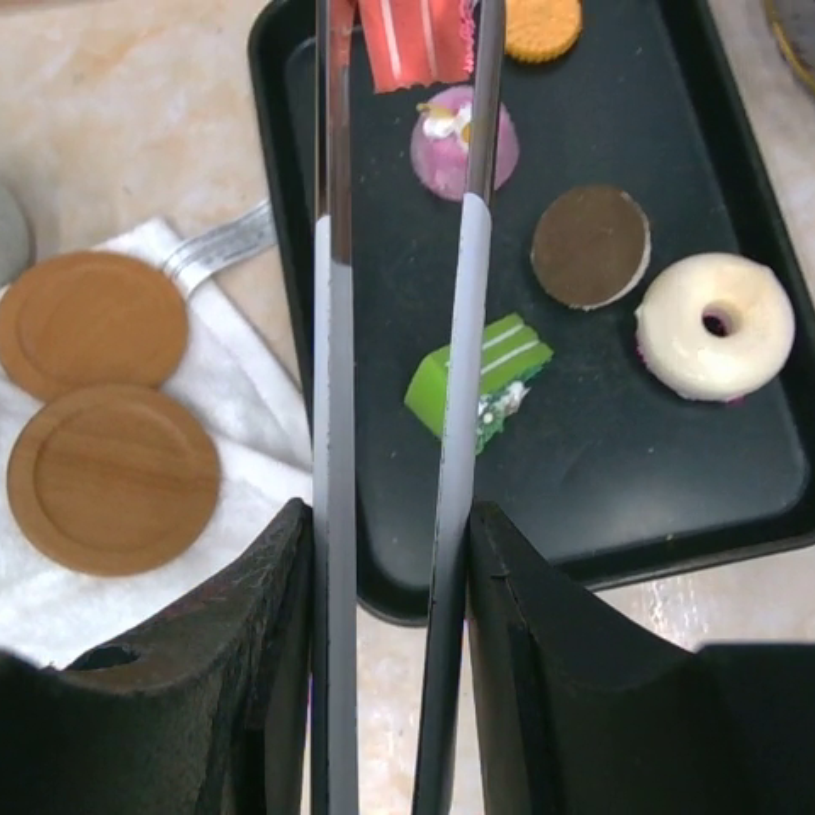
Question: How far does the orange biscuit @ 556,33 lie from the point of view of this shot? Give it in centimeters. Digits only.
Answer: 39.2

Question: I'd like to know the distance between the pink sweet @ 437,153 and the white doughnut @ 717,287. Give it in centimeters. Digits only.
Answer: 14.9

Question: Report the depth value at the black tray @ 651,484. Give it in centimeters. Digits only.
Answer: 35.0

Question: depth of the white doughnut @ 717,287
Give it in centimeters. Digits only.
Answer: 33.4

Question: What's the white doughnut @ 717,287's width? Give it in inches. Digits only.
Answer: 2.7

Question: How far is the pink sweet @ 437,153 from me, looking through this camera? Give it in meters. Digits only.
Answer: 0.365

